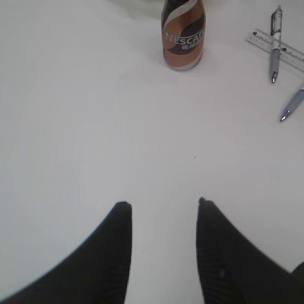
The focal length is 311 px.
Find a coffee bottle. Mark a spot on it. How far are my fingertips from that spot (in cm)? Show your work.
Where the fingertips would meet: at (164, 223), depth ≈ 12.0 cm
Coffee bottle: at (182, 35), depth ≈ 39.5 cm
Ahead = object depth − fingertip depth = 39.5 − 12.0 = 27.5 cm
Right of the fingertips ≈ 2.8 cm
Down from the fingertips ≈ -16.5 cm
Distance = √(ahead² + right² + down²) = √(27.5² + 2.8² + (-16.5)²) = 32.2 cm
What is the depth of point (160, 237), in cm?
36.2
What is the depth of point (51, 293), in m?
0.064
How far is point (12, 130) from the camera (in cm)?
43.3
